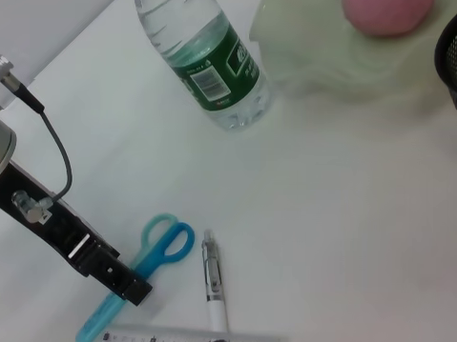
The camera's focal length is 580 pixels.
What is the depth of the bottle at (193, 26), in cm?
44.9
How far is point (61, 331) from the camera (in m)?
0.465
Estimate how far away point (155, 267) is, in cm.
44.5
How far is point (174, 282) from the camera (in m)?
0.428
